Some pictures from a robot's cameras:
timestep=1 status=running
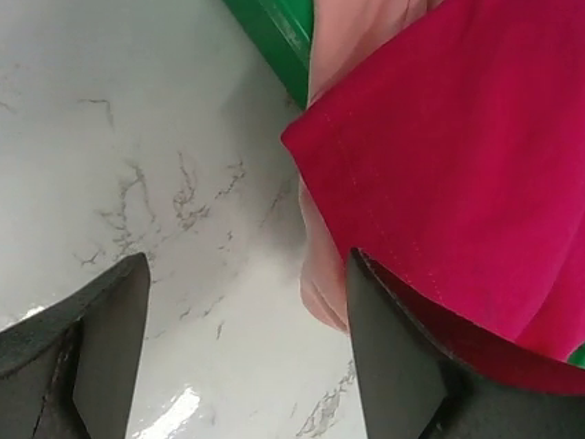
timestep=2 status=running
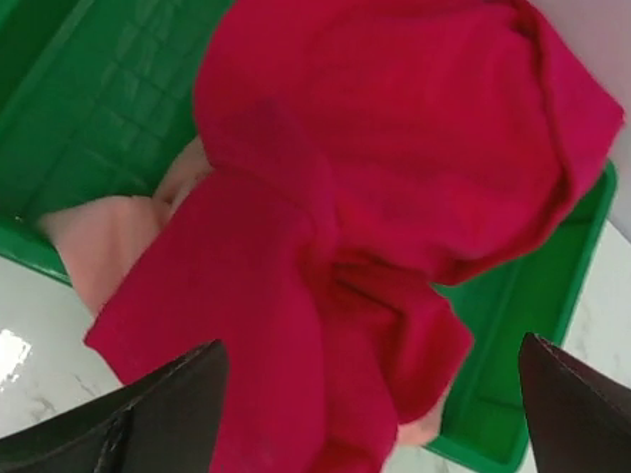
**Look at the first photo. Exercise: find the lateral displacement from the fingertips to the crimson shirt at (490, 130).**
Right: 0.076 meters

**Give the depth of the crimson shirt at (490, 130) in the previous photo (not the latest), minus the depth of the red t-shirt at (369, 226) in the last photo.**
-0.106 meters

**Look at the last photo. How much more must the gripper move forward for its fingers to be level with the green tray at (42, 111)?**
0.176 meters

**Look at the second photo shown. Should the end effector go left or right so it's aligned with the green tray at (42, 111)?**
Left

